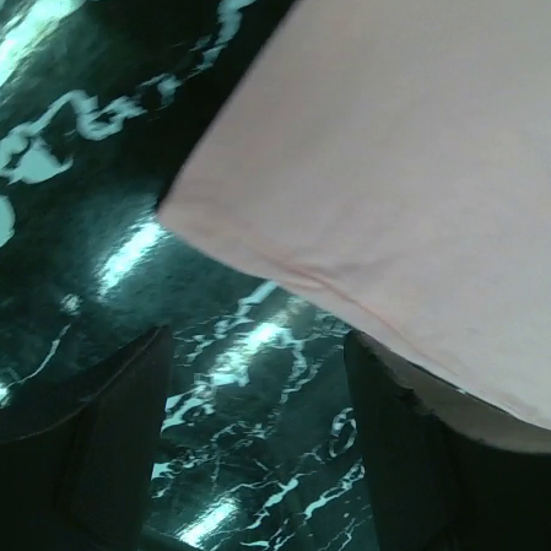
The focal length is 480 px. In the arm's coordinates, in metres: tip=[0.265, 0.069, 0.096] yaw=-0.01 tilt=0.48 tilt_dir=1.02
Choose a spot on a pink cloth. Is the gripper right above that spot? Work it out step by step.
Pink cloth: at (430, 158)
Going straight down, the gripper lands at: (214, 247)
Error right in the picture ≈ 0.103 m
Error up in the picture ≈ 0.037 m
Picture right, in the arm's axes = (cos(yaw), sin(yaw)) = (cos(-0.01), sin(-0.01)) = (1.000, -0.010)
Picture up, in the arm's axes = (-sin(yaw), cos(yaw)) = (0.010, 1.000)
Move = error right × picture right + error up × picture up = 0.103 × (1.000, -0.010) + 0.037 × (0.010, 1.000) = (0.103, 0.036) m
Goal = tip + move = (0.265, 0.069) + (0.103, 0.036) = (0.368, 0.105) m
Distance to move = √(0.103² + 0.036²) = 0.109 m
Lined up (within 0.02 m)? 0.109 ≥ 0.02, so no
